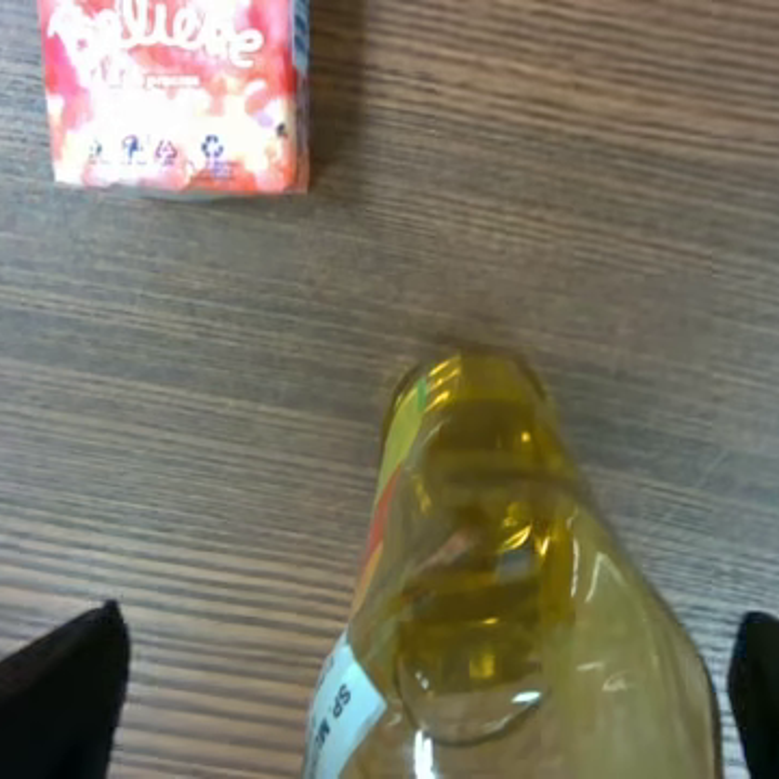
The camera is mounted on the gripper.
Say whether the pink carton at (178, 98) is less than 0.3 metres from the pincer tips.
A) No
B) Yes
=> B) Yes
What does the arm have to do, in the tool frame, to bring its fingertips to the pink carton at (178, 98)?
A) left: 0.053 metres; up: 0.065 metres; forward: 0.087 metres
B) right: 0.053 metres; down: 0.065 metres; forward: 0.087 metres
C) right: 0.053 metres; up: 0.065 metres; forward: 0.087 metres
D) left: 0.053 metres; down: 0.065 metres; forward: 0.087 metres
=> A) left: 0.053 metres; up: 0.065 metres; forward: 0.087 metres
